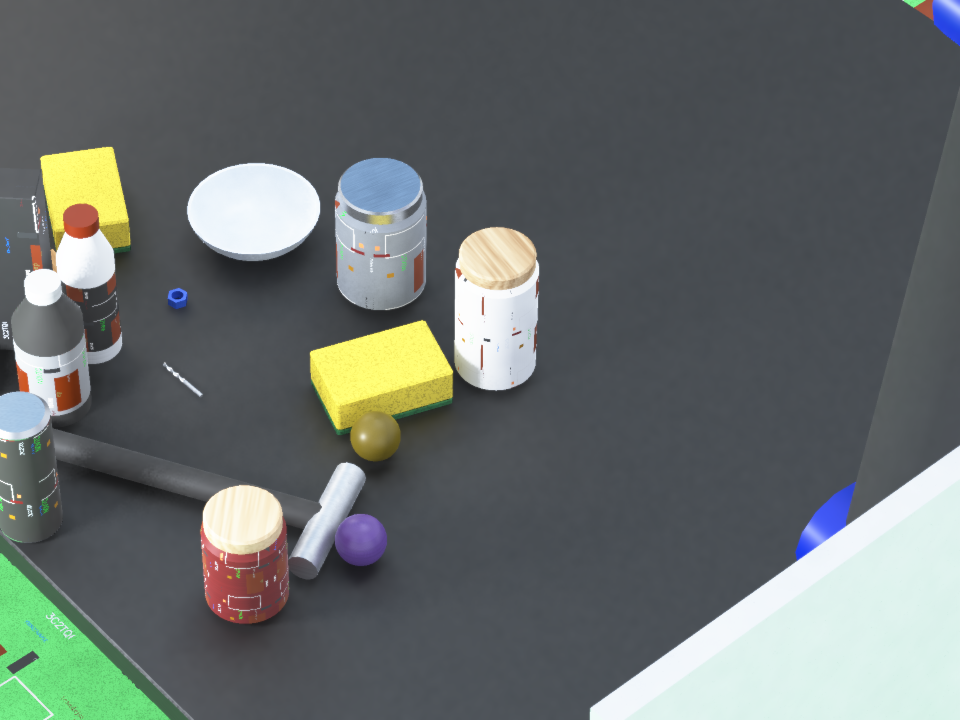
Give me the range from the camera to the ball at (375, 436). Measure in meters.
2.67 m
How far does the camera sit from the sponge at (381, 375)? Measure in meters.
2.71 m
Need depth of the bottle at (52, 348) from the camera. Measure in meters.
2.65 m
Work out how far the ball at (375, 436) is from the bottle at (52, 348). Measure in meters.
0.28 m
depth from camera for the point at (188, 702)
Measure in meters.
2.52 m
depth from camera for the bowl at (253, 211)
Measure in meters.
2.91 m
